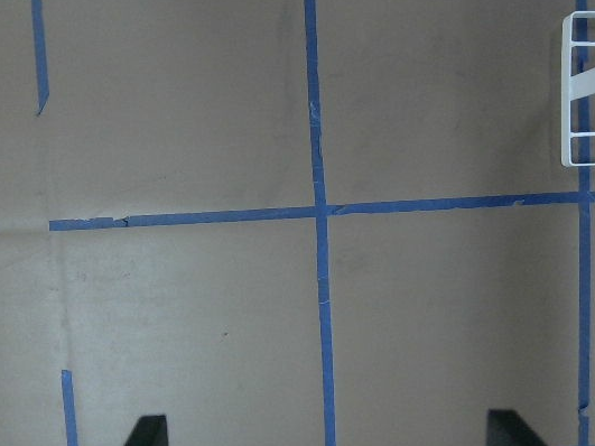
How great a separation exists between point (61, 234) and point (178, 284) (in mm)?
118

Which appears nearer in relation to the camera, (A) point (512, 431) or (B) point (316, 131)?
(A) point (512, 431)

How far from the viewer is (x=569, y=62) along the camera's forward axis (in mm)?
455

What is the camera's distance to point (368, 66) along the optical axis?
1.529 feet

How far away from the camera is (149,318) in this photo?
0.482 m

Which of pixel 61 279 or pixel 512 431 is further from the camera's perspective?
pixel 61 279

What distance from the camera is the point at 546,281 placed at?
481mm

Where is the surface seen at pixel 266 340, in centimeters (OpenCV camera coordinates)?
(-2.9, 11.0, 48.4)

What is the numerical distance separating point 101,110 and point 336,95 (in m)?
0.213

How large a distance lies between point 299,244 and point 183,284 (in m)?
0.114

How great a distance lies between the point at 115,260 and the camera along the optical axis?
477mm

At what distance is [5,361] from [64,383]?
0.197ft

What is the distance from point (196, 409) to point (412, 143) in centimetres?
32.0

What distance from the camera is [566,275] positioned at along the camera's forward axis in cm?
48.0

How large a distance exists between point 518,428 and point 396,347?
0.361m

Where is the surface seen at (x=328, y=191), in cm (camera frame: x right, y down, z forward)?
(2.9, -2.9, 47.4)

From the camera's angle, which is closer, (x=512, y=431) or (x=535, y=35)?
(x=512, y=431)

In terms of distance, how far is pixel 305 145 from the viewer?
471mm

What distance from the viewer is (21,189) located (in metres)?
0.472

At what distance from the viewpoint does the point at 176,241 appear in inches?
18.76

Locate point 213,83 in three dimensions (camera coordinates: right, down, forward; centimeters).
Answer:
(-7.6, -12.5, 46.7)
